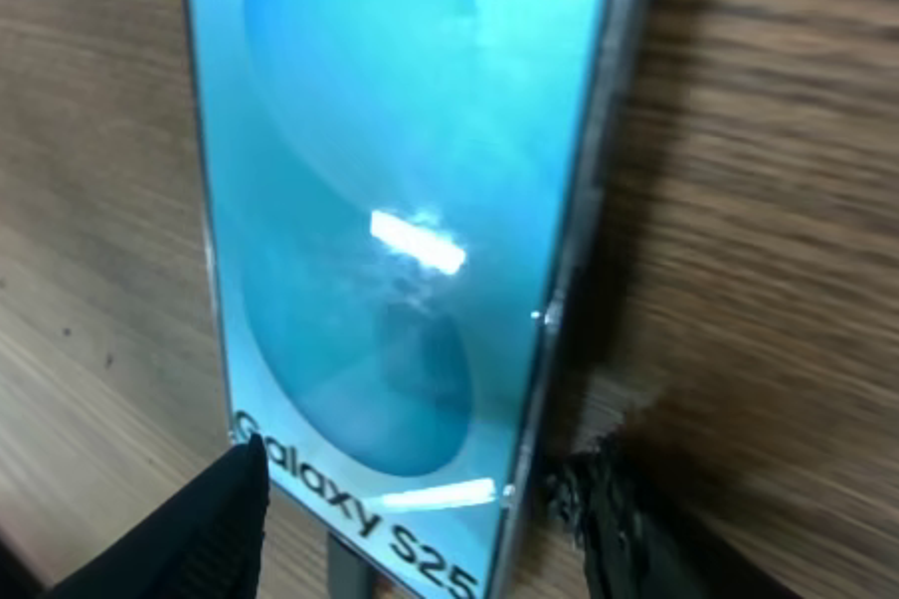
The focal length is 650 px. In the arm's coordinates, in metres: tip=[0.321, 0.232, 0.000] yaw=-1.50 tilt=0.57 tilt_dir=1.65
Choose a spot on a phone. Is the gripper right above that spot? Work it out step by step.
Phone: pixel (416, 10)
Where the gripper would land: (445, 455)
Gap right in the image ≈ -0.004 m
Gap up in the image ≈ 0.063 m
Image right, in the arm's axes = (cos(yaw), sin(yaw)) = (cos(-1.50), sin(-1.50)) = (0.071, -0.997)
Image up, in the arm's axes = (-sin(yaw), cos(yaw)) = (0.997, 0.071)
Move = gap right · image right + gap up · image up = -0.004 · (0.071, -0.997) + 0.063 · (0.997, 0.071) = (0.063, 0.008) m
Target = tip + move = (0.321, 0.232) + (0.063, 0.008) = (0.384, 0.240) m
Distance to move = √(0.063² + 0.008²) = 0.064 m
Lined up (within 0.02 m)? 0.064 ≥ 0.02, so no
